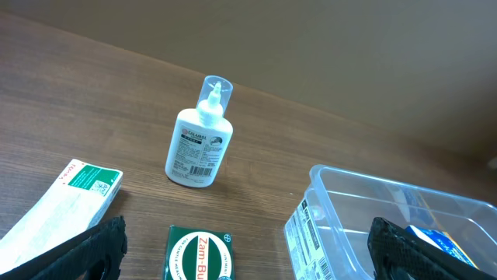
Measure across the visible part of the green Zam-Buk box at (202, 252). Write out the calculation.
Physical size ≈ 5.8 cm
Edges: (166, 252), (231, 252)
Size in pixels = 231 - 166 = 65 px
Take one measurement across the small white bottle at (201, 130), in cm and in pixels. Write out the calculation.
Physical size ≈ 6.1 cm
Edges: (175, 123), (230, 138)
Size in pixels = √((230 - 175)² + (138 - 123)²) = 57 px
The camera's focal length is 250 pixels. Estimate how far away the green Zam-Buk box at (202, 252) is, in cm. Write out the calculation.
Distance from the camera = focal length × physical size / size in pixels = 250 × 5.8 / 65 = 22.3 cm
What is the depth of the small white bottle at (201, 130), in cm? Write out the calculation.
Distance from the camera = focal length × physical size / size in pixels = 250 × 6.1 / 57 = 26.8 cm
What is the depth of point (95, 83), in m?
0.40
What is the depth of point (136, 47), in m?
0.54
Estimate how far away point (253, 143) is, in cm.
44.0
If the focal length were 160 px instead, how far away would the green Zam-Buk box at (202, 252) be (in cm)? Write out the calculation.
Distance from the camera = focal length × physical size / size in pixels = 160 × 5.8 / 65 = 14.3 cm
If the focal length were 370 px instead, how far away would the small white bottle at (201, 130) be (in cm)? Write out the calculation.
Distance from the camera = focal length × physical size / size in pixels = 370 × 6.1 / 57 = 39.6 cm
